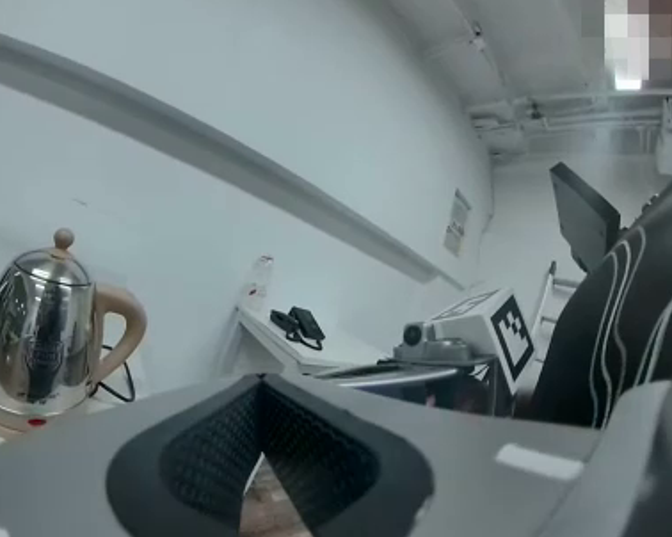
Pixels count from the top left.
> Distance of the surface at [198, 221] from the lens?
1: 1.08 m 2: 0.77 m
1
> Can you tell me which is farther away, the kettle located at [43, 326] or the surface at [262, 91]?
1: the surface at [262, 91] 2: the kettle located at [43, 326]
1
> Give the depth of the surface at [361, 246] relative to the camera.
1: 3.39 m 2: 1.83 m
2
